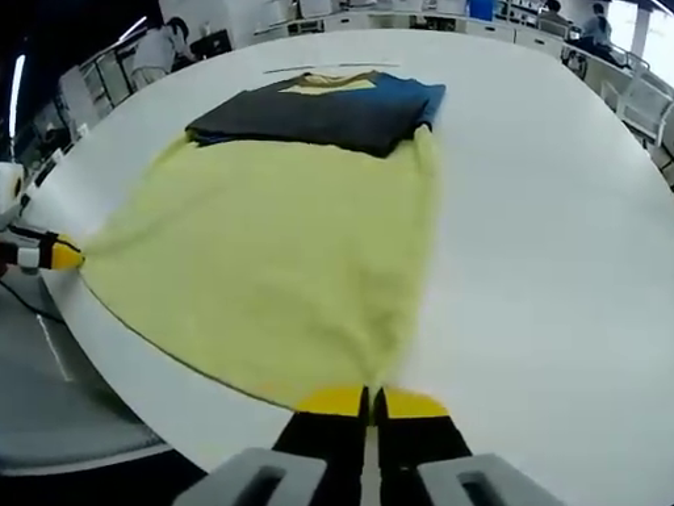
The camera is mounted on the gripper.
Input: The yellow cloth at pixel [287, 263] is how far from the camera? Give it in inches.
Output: 6.7 in or so.
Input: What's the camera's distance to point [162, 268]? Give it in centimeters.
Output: About 18.9 cm.
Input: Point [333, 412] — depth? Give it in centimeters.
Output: Point [333, 412] sits about 8.8 cm away.
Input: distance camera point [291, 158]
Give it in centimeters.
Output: Close to 23.3 cm.
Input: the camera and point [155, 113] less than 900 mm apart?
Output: yes
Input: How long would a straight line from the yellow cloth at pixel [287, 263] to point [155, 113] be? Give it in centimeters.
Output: roughly 65.8 cm
